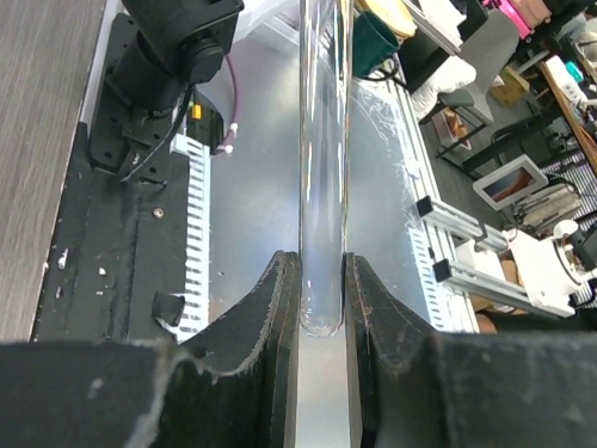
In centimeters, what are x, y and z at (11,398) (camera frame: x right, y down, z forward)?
(-1.9, 1.2, 3.3)

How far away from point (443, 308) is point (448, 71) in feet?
3.799

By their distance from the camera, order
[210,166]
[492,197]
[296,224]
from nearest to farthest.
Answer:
[210,166] < [296,224] < [492,197]

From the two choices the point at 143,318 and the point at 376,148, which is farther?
the point at 376,148

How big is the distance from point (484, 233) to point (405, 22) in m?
0.488

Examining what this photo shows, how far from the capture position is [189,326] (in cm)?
39.3

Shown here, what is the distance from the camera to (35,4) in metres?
0.440

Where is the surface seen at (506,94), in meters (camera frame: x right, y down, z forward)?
(2.241, -1.387, 4.828)

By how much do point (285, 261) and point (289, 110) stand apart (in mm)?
534

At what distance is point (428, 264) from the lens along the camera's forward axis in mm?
695

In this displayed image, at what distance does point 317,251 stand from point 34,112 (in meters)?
0.348

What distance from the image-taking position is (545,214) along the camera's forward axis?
387.2 centimetres

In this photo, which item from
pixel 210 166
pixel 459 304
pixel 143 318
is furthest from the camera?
pixel 459 304

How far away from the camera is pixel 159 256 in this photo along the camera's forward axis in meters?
0.405

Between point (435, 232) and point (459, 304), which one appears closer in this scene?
point (459, 304)

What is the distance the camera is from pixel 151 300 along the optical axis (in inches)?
15.06

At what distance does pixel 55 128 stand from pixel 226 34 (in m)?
0.162

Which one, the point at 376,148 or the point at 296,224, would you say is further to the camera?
the point at 376,148

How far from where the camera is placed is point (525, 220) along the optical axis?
3.958 meters

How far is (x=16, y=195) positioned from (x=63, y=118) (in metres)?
0.087

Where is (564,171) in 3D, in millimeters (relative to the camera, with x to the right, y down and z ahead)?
(2222, -437, 3741)

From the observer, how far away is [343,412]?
18.05 inches

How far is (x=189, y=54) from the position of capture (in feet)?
1.208
